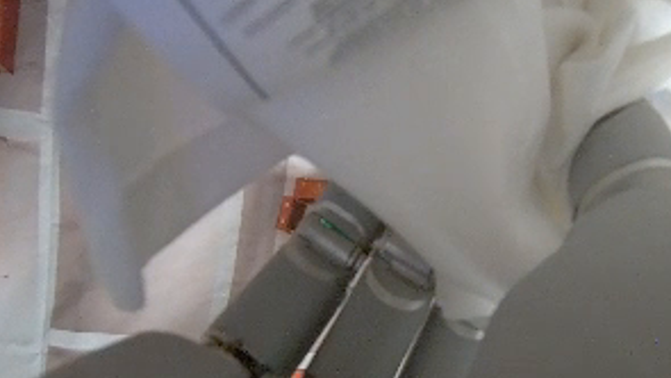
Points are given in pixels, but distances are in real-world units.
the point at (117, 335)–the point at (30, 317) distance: 3.4 inches
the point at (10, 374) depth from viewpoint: 24.0 inches
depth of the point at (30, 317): 23.9 inches
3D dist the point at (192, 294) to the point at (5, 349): 7.8 inches
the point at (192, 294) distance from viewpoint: 22.6 inches
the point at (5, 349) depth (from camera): 24.0 inches
